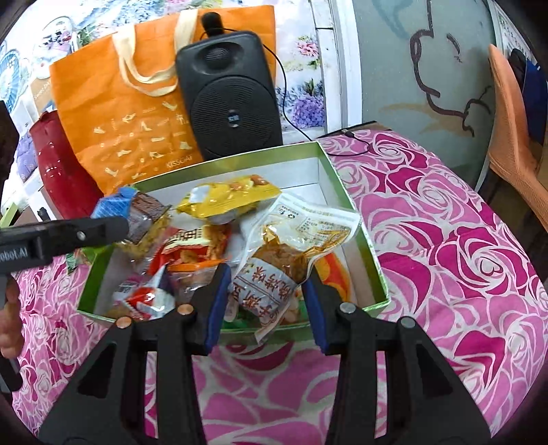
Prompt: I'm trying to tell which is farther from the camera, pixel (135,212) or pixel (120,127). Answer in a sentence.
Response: Between pixel (135,212) and pixel (120,127), the one lying at greater depth is pixel (120,127).

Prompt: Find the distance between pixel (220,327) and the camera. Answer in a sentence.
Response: Pixel (220,327) has a depth from the camera of 3.2 inches.

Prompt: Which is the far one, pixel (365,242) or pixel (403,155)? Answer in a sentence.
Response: Between pixel (365,242) and pixel (403,155), the object deeper in the scene is pixel (403,155).

